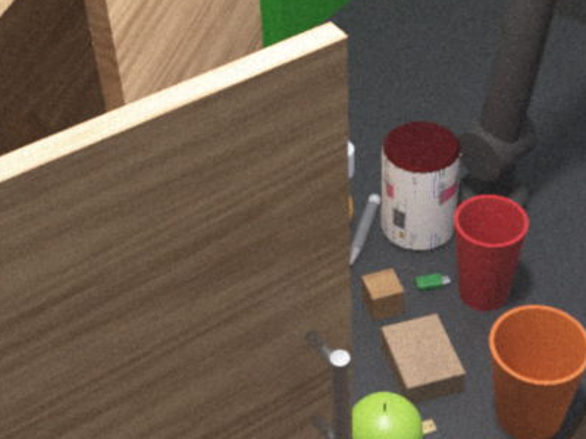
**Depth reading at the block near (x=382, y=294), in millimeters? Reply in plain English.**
The z-distance from the camera to the block near (x=382, y=294) is 1004 mm.

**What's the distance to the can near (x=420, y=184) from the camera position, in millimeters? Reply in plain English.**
The picture puts the can near (x=420, y=184) at a depth of 1015 mm.

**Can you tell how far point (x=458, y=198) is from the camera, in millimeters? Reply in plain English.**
The scene depth at point (x=458, y=198) is 1089 mm.

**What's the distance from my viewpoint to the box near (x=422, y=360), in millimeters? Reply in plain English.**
From the lens, the box near (x=422, y=360) is about 952 mm away.

